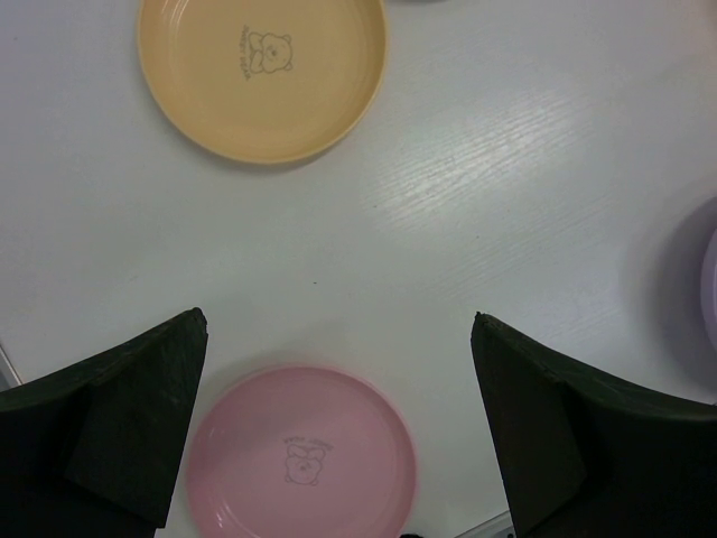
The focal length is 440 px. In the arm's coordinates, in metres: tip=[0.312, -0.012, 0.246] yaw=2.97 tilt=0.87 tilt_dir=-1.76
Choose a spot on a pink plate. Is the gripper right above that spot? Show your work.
Pink plate: pixel (303, 454)
Where the gripper would land: (348, 291)
Offset right in the image ≈ -0.041 m
Offset up in the image ≈ -0.144 m
Image right, in the arm's axes = (cos(yaw), sin(yaw)) = (cos(2.97), sin(2.97)) = (-0.985, 0.171)
Image up, in the arm's axes = (-sin(yaw), cos(yaw)) = (-0.171, -0.985)
Move = offset right · image right + offset up · image up = -0.041 · (-0.985, 0.171) + (-0.144) · (-0.171, -0.985) = (0.065, 0.135) m
Target = tip + move = (0.312, -0.012) + (0.065, 0.135) = (0.377, 0.123) m
Distance to move = √(0.065² + 0.135²) = 0.150 m
Lined up (within 0.02 m)? 0.150 ≥ 0.02, so no
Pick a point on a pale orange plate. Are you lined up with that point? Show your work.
Pale orange plate: pixel (264, 81)
Where the gripper would land: (348, 291)
Offset right in the image ≈ -0.070 m
Offset up in the image ≈ 0.180 m
Image right, in the arm's axes = (cos(yaw), sin(yaw)) = (cos(2.97), sin(2.97)) = (-0.985, 0.171)
Image up, in the arm's axes = (-sin(yaw), cos(yaw)) = (-0.171, -0.985)
Move = offset right · image right + offset up · image up = -0.070 · (-0.985, 0.171) + 0.180 · (-0.171, -0.985) = (0.038, -0.189) m
Target = tip + move = (0.312, -0.012) + (0.038, -0.189) = (0.350, -0.201) m
Distance to move = √(0.038² + (-0.189)²) = 0.193 m
Lined up (within 0.02 m)? 0.193 ≥ 0.02, so no
